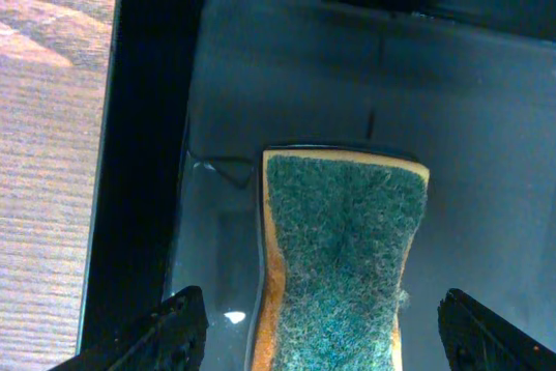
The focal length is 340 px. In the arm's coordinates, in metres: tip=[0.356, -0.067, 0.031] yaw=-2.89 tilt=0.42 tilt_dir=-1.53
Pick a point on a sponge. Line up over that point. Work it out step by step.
Sponge: at (345, 197)
Going straight down, the gripper lands at: (317, 293)
Gap right in the picture ≈ 0.009 m
Gap up in the picture ≈ 0.030 m
Picture right, in the arm's axes = (cos(yaw), sin(yaw)) = (cos(-2.89), sin(-2.89)) = (-0.969, -0.249)
Picture up, in the arm's axes = (-sin(yaw), cos(yaw)) = (0.249, -0.969)
Move = gap right · picture right + gap up · picture up = 0.009 · (-0.969, -0.249) + 0.030 · (0.249, -0.969) = (-0.001, -0.031) m
New position = tip + move = (0.356, -0.067) + (-0.001, -0.031) = (0.355, -0.098) m
Distance to move = √((-0.001)² + (-0.031)²) = 0.031 m
Already lined up (within 0.02 m)? 0.031 ≥ 0.02, so no
